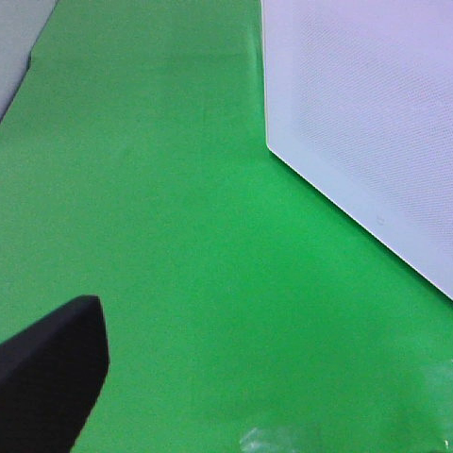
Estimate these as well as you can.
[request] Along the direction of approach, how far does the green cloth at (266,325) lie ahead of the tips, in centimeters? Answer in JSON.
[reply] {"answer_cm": 23.9}
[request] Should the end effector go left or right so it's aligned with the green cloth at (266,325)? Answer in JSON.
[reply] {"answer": "left"}
